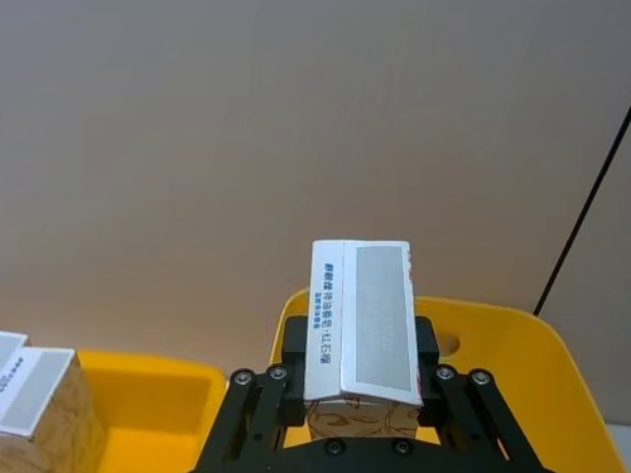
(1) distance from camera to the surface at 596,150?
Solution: about 29.4 centimeters
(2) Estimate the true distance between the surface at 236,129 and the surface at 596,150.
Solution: about 21.9 centimeters
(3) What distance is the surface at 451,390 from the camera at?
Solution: about 14.3 centimeters
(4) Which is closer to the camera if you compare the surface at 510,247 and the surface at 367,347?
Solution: the surface at 367,347
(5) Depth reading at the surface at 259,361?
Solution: about 42.3 centimeters
